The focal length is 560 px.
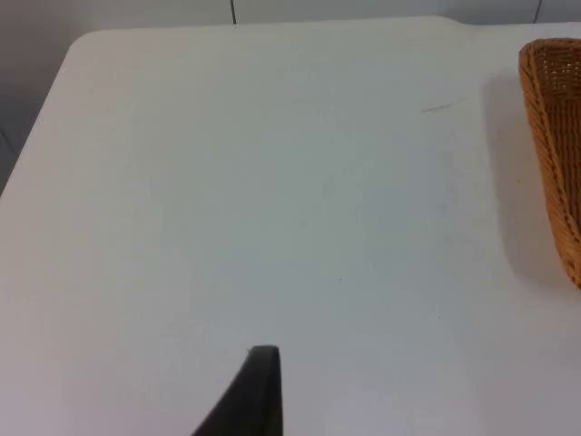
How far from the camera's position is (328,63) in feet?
2.319

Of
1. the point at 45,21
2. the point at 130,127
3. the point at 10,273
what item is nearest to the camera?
the point at 10,273

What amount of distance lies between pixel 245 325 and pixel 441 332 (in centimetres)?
15.8

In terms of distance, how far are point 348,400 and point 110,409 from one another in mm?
176

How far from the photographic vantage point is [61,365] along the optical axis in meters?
0.443

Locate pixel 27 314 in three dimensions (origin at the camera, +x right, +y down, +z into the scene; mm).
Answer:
(-226, 74, 476)

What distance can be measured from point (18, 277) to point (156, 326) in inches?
5.66

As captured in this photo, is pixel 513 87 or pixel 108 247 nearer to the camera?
pixel 108 247

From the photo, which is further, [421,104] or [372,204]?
[421,104]

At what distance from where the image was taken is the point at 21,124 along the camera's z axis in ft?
3.090

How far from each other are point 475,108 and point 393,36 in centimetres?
17.6

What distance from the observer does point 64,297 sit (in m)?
0.486

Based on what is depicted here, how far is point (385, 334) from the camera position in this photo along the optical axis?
1.466ft

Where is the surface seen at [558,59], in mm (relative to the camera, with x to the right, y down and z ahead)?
(286, -182, 608)

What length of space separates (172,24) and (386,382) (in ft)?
1.992

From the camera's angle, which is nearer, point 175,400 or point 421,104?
point 175,400

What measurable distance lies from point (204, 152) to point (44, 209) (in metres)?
0.171

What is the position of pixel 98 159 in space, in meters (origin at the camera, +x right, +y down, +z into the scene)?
(-0.211, -0.074, 0.604)

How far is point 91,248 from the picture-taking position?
1.711 ft

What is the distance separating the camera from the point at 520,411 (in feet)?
1.316

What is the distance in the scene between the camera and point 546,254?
1.609ft

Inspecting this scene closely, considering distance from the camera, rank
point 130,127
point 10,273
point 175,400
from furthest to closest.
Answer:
point 130,127 > point 10,273 > point 175,400

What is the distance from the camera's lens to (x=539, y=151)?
508 millimetres
